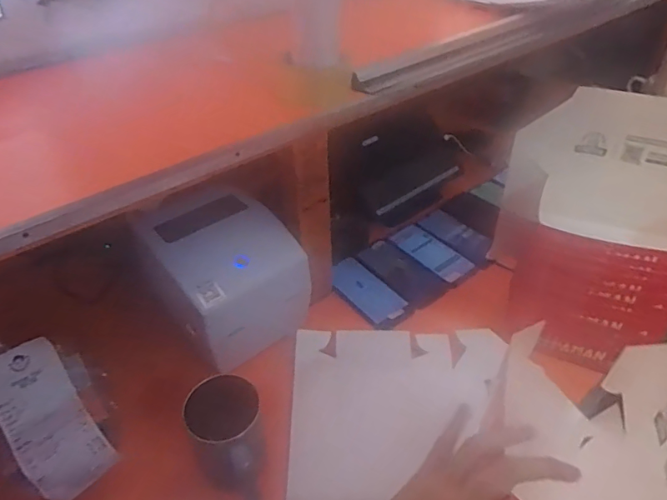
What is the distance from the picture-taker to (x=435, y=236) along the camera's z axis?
929 mm

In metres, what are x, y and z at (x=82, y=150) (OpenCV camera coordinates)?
(-0.454, -0.180, 0.886)

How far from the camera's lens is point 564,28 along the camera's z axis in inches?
35.47

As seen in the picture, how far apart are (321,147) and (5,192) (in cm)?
58.3

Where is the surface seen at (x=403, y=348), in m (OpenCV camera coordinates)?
(0.104, 0.145, 0.720)

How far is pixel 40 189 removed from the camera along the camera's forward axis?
89.1 centimetres

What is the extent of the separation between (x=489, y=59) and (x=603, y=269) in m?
0.405

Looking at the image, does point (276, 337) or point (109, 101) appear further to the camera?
point (109, 101)

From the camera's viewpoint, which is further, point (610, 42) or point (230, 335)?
point (610, 42)

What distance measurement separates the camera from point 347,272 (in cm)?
84.1

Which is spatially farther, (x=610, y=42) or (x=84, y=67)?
(x=610, y=42)

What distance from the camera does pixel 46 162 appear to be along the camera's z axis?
84.6cm

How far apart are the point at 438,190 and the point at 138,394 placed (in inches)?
25.59

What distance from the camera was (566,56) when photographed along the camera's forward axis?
130.1cm

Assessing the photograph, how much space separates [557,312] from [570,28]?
0.568 metres

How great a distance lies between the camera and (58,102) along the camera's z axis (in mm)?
801

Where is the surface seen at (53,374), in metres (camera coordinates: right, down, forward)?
(-0.333, 0.148, 0.584)

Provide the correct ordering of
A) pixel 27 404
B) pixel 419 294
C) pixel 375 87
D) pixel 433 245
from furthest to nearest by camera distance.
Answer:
1. pixel 433 245
2. pixel 419 294
3. pixel 375 87
4. pixel 27 404

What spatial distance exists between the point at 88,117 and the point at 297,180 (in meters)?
0.474

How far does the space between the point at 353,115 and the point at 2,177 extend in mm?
598

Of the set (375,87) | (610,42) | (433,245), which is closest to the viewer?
(375,87)

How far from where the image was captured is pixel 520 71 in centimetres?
130.5

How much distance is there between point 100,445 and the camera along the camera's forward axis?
21.62 inches
